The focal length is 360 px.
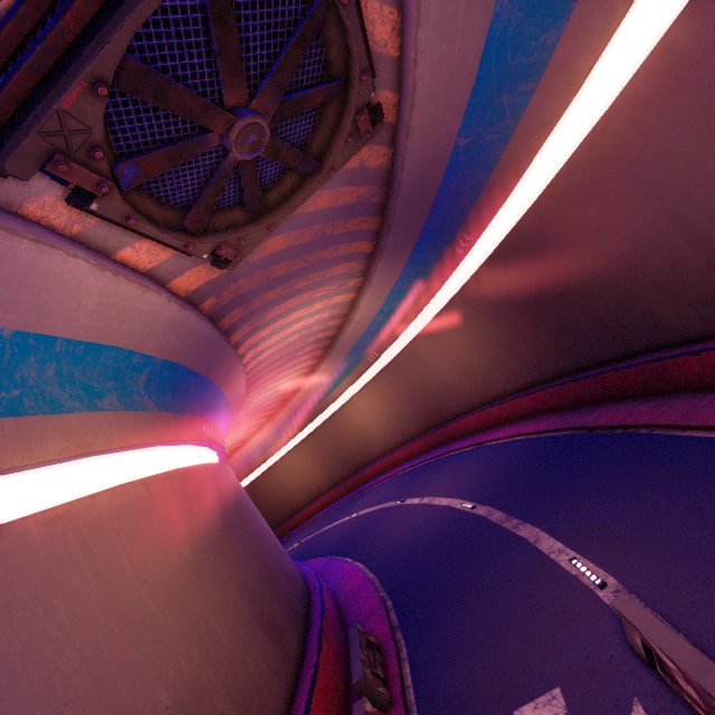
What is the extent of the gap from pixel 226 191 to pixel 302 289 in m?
8.87

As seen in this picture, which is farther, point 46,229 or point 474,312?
point 474,312

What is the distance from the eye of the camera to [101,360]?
810cm

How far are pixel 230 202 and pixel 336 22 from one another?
13.7 feet

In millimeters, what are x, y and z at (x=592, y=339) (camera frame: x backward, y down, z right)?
(-13711, -707, 9019)

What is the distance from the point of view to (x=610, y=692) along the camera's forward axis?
17.9 ft

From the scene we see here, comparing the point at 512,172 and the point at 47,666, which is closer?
the point at 47,666

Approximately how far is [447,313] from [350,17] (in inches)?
633

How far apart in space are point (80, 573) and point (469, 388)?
68.4 feet

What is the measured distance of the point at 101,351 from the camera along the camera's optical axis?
26.3 feet

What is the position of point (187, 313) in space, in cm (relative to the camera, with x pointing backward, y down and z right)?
(-1032, -127, -492)

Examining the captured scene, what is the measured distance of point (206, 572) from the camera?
8680 mm

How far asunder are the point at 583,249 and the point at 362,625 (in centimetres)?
1442

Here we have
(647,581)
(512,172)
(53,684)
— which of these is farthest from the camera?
(512,172)

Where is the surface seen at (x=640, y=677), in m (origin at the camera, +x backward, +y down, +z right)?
(-5.36, 4.80, 4.25)

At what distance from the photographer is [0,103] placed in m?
4.33

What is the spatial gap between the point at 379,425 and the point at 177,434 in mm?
23589

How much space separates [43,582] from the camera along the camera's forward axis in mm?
5617

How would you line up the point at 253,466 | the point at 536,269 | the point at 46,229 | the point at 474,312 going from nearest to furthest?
the point at 46,229
the point at 536,269
the point at 474,312
the point at 253,466

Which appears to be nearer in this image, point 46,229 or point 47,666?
point 47,666

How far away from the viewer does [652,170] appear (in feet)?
27.7

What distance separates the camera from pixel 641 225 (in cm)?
952

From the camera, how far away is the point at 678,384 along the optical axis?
11.1 meters
